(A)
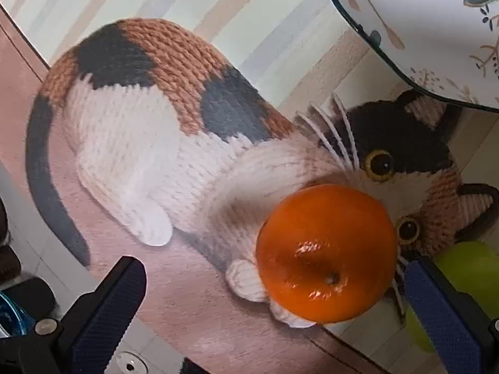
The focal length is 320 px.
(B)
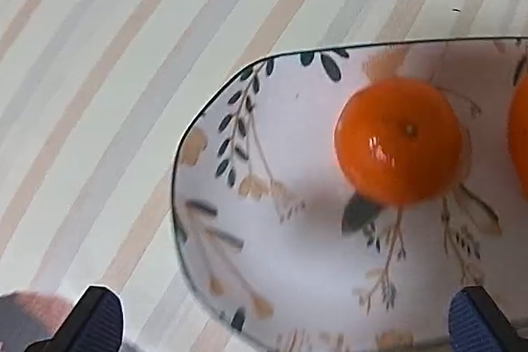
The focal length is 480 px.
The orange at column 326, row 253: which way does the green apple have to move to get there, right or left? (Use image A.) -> left
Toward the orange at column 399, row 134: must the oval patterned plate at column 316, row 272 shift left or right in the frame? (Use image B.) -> right
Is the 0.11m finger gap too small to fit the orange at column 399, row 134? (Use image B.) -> No.
